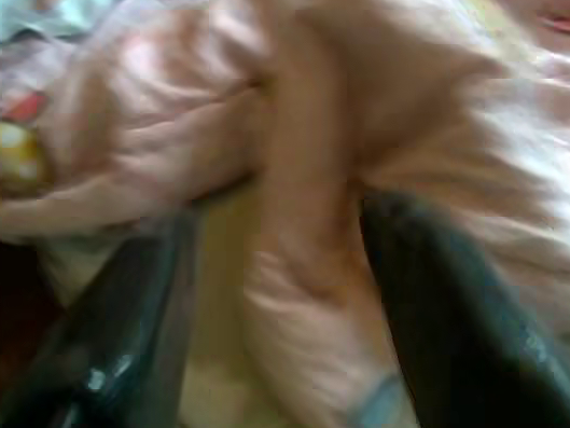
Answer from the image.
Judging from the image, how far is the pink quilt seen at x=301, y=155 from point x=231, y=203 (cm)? 6.1
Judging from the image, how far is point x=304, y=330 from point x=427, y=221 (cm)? 15.0
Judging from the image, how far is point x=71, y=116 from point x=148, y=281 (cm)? 23.5
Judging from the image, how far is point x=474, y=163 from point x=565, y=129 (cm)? 15.1
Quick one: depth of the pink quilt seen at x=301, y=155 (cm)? 23.7
